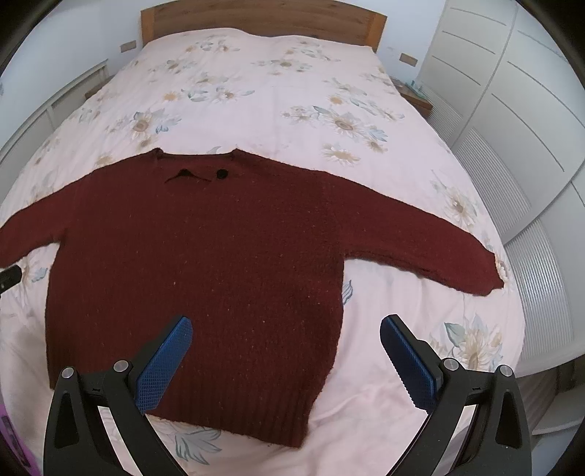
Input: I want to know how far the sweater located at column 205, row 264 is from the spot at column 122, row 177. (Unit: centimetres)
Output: They're about 27.8 cm apart.
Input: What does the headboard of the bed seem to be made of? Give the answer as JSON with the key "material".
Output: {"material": "wood"}
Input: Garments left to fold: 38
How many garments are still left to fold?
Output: There are 38 garments left to fold.
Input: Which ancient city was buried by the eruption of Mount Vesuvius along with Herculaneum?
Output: Pompeii
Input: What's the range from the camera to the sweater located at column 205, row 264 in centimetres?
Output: It's 29.4 cm away.
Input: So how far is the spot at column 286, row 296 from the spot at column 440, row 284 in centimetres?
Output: ~27.5 cm
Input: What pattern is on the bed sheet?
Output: The sheet has a pattern of pale flowers and leaves.
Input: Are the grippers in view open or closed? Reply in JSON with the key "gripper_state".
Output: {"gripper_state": "open"}
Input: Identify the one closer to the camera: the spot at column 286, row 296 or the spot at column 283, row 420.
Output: The spot at column 283, row 420 is the nearer one.
